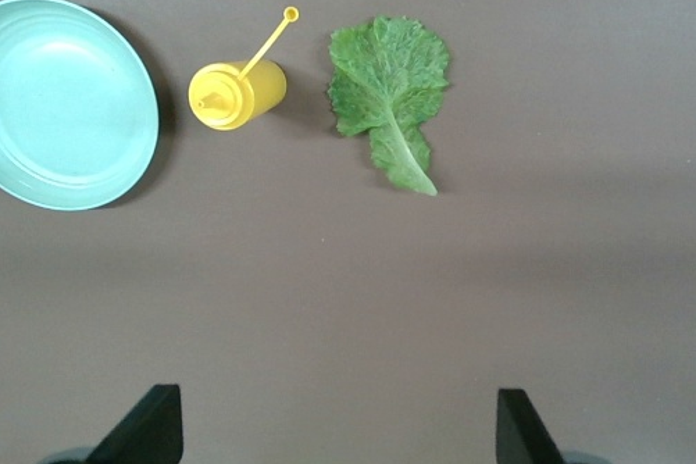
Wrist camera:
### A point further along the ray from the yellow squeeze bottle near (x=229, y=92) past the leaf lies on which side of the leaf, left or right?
Right.

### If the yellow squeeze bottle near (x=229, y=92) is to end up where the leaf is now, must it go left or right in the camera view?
Right.

